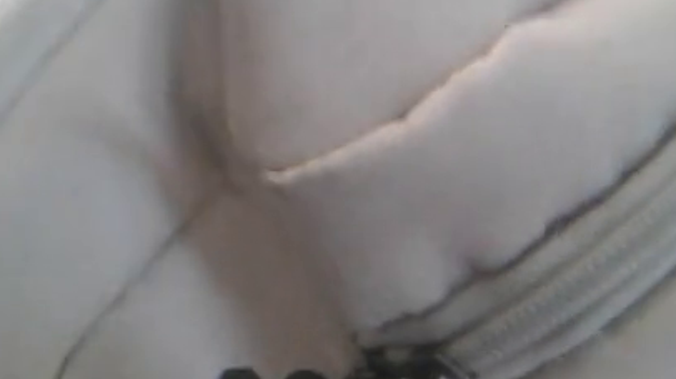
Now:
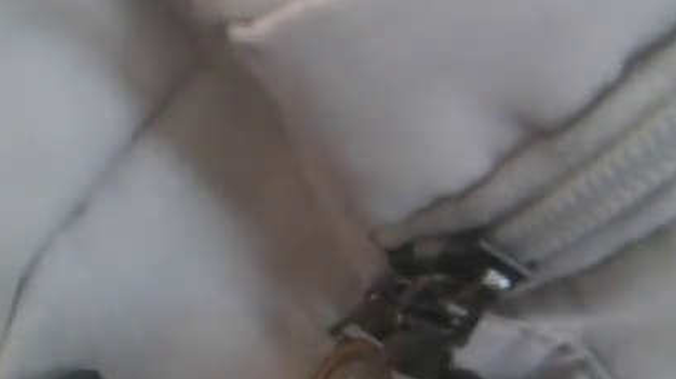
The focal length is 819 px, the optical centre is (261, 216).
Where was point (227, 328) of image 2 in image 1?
out of view
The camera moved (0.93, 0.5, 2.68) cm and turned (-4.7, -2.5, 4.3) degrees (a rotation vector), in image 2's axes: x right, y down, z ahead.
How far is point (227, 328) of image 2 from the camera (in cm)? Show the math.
Match in image 1: out of view, so can't triangulate
Depth by eye ≈ 12.0 cm
